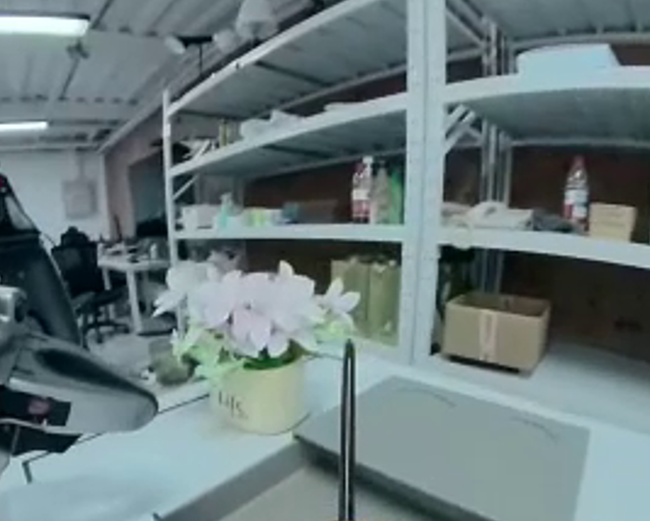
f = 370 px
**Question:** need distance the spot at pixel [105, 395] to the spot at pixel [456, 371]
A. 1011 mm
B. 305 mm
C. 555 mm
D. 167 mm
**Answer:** A

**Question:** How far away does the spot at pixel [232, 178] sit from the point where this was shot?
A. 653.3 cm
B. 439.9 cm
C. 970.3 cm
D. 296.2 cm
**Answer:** D

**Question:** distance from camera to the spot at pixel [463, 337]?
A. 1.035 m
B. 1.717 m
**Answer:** A

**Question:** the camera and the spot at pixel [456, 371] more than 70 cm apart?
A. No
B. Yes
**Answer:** B

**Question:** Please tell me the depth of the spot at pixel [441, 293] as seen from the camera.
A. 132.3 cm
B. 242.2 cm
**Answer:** A

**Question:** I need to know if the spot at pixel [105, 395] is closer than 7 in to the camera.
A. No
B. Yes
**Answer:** A

